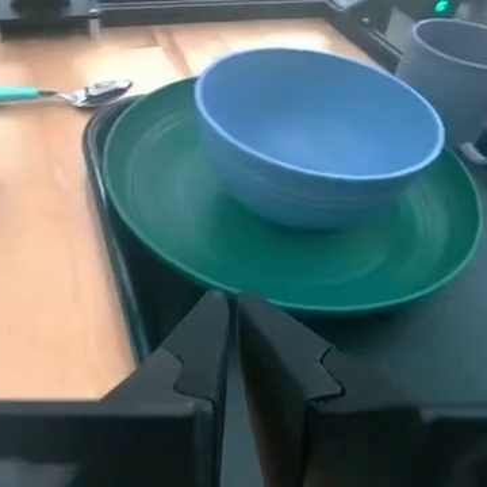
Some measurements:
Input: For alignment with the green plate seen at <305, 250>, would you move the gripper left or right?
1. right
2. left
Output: 1
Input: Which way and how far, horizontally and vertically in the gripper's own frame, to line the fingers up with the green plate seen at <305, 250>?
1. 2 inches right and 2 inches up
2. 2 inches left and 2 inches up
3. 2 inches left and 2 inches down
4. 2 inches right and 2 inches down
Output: 4
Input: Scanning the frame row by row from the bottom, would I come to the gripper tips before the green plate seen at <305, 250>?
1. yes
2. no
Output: 1
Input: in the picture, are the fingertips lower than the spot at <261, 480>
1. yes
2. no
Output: 2
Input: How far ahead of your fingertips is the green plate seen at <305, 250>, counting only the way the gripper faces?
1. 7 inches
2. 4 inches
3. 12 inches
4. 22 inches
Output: 1
